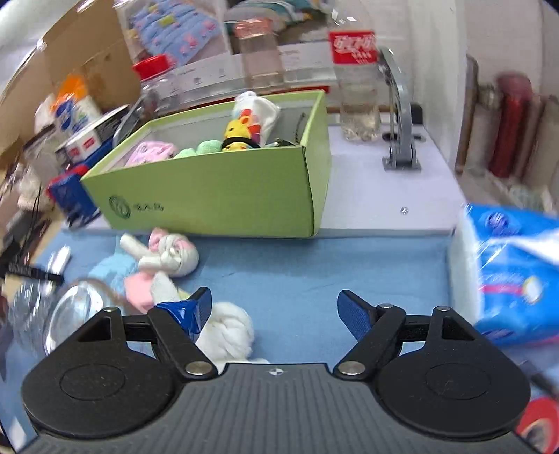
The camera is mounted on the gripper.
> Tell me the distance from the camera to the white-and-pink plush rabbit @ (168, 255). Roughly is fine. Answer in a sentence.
That's 23 cm.
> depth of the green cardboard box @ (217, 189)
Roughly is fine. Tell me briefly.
Roughly 21 cm from the viewpoint.
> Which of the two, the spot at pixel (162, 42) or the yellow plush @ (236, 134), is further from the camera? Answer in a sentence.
I think the spot at pixel (162, 42).
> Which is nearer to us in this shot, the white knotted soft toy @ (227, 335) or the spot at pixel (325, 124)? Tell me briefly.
The white knotted soft toy @ (227, 335).
